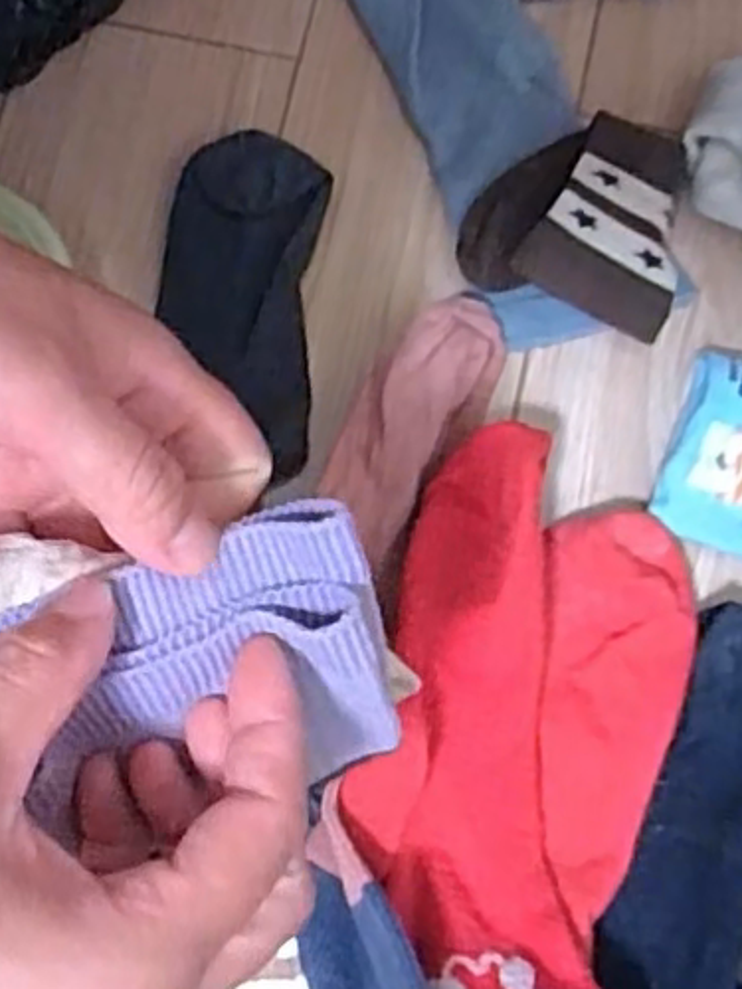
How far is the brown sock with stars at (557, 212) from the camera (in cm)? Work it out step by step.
Edge pixels: (463, 217), (679, 285)
Real size ≈ 9.3 cm
Size in pixels = √((679 - 463)² + (285 - 217)²) = 226 px
Focal length ≈ 1130 px
Distance from the camera = focal length × real size / size in pixels = 1130 × 9.3 / 226 = 46.5 cm
